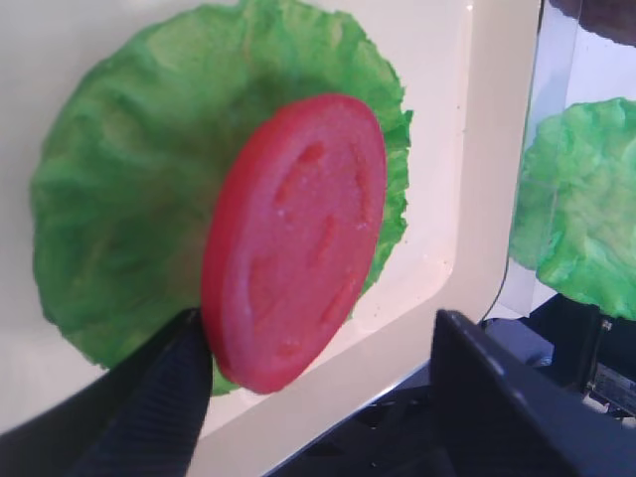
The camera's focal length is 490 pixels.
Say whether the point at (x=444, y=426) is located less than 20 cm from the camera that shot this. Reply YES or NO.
YES

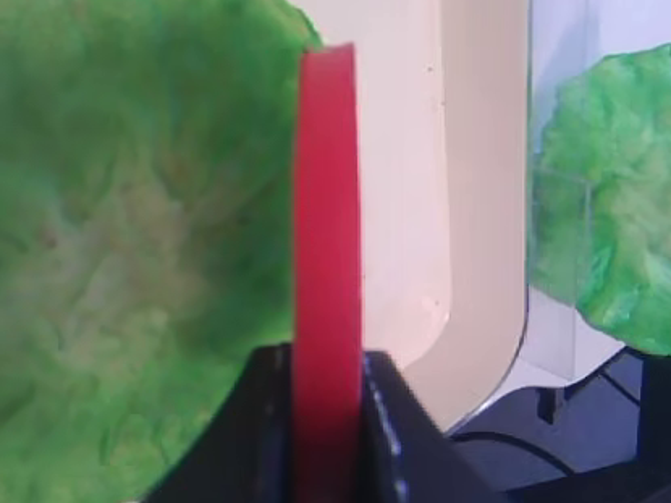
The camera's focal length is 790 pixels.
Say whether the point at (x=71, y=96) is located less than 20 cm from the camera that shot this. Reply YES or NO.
YES

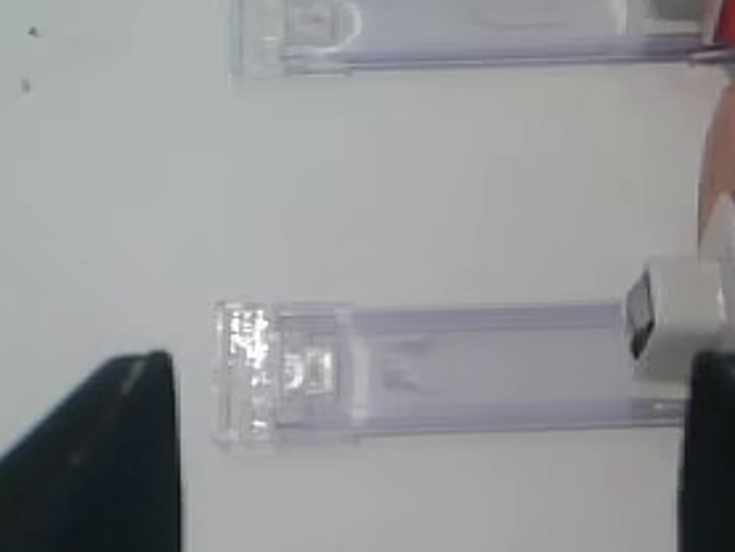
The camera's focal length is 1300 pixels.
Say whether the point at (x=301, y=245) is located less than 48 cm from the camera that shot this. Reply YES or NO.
YES

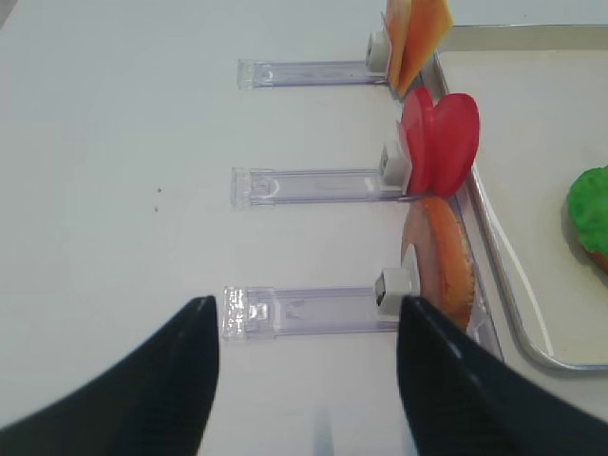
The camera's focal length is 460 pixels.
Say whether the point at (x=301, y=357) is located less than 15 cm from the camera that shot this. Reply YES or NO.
NO

